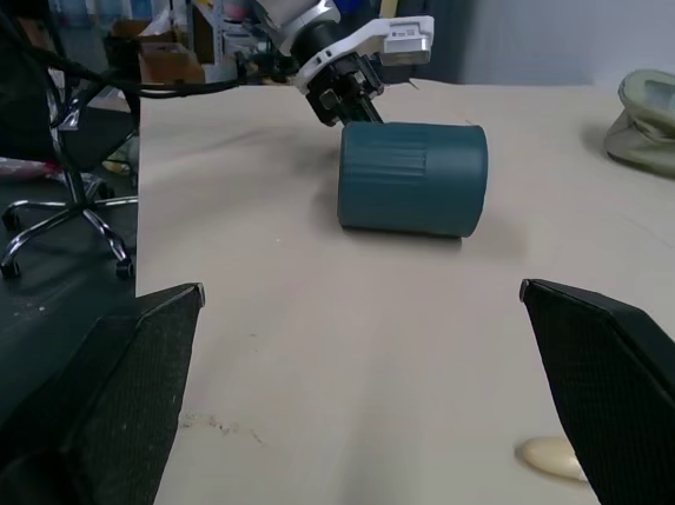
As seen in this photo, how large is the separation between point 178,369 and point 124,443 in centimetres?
2.5

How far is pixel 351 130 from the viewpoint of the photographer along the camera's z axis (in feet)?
1.017

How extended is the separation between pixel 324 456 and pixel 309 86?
0.284 metres

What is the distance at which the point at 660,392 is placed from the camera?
0.060 m

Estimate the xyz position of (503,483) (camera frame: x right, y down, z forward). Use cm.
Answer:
(6.7, 9.3, 18.3)

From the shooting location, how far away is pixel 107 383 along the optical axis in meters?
0.060

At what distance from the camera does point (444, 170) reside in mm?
301

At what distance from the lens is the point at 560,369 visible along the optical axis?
86mm

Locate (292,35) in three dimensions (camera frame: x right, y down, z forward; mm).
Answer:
(-35, -172, 368)

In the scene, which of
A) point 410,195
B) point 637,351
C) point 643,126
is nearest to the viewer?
point 637,351

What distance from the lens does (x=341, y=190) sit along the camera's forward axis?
0.306 meters

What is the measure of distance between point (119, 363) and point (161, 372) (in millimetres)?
16

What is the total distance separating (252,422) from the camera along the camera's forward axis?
202 mm

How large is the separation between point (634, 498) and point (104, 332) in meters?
0.080

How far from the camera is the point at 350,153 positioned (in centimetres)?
30.1

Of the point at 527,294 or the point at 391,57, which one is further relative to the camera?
the point at 391,57

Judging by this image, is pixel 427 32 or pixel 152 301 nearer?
pixel 152 301

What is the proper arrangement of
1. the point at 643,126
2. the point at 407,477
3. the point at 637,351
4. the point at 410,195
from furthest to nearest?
the point at 643,126
the point at 410,195
the point at 407,477
the point at 637,351

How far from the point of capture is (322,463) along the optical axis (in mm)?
188

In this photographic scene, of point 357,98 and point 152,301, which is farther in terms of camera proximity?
point 357,98

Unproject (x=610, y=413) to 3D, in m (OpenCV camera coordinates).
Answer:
(0.042, 0.025, 0.069)

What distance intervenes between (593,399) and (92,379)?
7.5cm

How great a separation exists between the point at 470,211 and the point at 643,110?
1.008 feet
